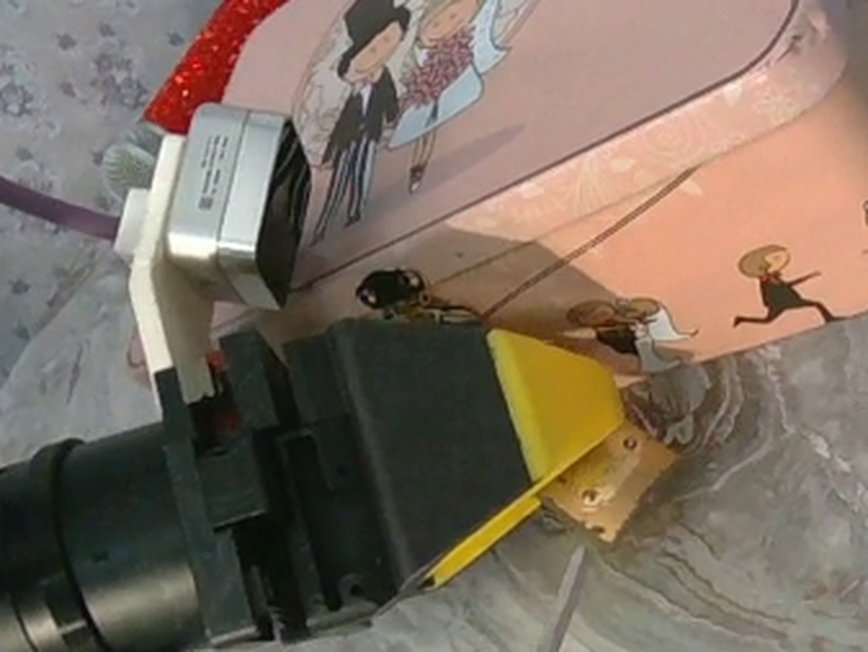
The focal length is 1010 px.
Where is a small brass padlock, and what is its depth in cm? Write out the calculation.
Location: (616, 485)
Opposite edges: (574, 521), (644, 431)
Span in the image = √((644 − 574)² + (521 − 431)²) = 114 px
Real span ≈ 2.9 cm
Depth = focal length × real span / span in the image = 1010 × 2.9 / 114 = 25.7 cm
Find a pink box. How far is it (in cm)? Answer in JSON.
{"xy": [637, 37], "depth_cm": 22.9}
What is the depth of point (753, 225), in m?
0.23
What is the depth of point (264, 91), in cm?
37.3
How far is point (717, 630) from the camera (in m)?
0.24
